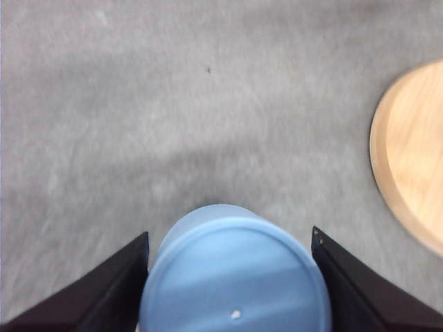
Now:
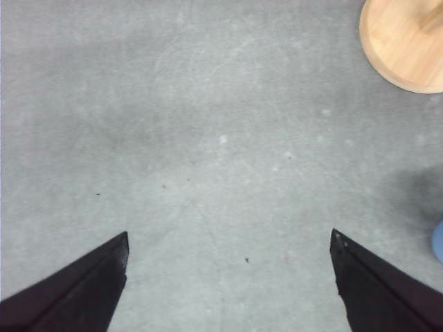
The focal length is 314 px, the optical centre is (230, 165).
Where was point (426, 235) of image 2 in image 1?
out of view
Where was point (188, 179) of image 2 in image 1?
out of view
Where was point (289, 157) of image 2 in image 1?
out of view
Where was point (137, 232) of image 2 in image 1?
out of view
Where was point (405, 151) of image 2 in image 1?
out of view
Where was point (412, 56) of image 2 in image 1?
out of view
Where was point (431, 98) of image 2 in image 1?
out of view
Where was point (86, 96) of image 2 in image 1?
out of view
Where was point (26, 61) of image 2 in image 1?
out of view
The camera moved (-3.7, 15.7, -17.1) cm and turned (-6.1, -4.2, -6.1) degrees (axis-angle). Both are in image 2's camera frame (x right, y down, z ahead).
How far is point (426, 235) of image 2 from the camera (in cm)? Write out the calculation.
Match in image 1: out of view, so can't triangulate
Estimated depth ≈ 35.6 cm
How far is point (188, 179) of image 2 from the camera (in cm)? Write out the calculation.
Match in image 1: out of view, so can't triangulate
Estimated depth ≈ 36.1 cm
